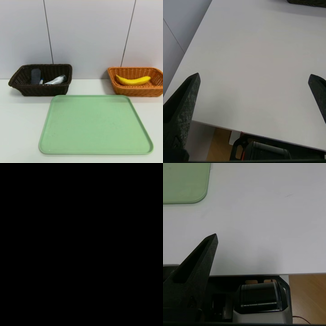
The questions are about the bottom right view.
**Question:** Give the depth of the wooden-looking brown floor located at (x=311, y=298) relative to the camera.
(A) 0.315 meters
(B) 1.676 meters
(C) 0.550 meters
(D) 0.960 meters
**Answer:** (D)

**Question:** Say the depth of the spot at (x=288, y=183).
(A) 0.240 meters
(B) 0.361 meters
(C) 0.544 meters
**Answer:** (B)

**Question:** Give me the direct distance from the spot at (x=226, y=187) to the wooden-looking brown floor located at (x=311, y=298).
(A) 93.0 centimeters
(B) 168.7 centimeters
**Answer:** (A)

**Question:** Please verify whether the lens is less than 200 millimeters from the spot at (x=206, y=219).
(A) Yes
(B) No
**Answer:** (B)

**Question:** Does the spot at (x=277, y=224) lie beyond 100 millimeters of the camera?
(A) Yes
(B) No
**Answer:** (A)

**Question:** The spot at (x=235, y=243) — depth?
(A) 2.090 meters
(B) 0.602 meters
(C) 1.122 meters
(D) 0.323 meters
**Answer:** (D)

